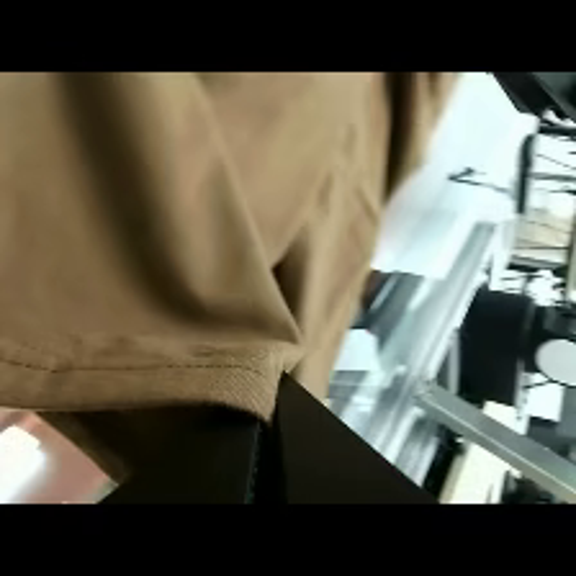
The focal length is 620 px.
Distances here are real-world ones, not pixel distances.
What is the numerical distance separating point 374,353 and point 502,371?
10.06 inches

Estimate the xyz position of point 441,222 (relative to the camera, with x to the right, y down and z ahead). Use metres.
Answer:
(0.188, -0.083, 0.674)

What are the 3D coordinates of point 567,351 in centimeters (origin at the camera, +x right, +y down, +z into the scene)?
(32.8, 5.8, 67.8)

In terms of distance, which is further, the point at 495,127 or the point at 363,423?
the point at 495,127

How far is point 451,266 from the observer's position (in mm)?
715

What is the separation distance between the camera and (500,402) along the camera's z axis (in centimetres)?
74.8

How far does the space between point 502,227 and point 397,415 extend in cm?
49.6

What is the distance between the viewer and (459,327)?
71.8 cm

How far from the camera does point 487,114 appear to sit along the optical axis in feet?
2.51

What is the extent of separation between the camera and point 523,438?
0.57 meters

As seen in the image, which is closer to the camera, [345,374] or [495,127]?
[345,374]

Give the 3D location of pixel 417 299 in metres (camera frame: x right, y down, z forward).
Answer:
(0.149, 0.002, 0.619)

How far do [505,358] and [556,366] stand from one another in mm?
54

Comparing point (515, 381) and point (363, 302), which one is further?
point (515, 381)

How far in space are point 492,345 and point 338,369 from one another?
0.30m

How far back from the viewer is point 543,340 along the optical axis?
693mm

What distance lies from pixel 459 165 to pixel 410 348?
0.742 ft

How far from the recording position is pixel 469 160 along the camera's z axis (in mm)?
726

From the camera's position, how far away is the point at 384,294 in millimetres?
562

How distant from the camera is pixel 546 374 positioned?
693 mm

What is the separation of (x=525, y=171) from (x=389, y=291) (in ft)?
2.06
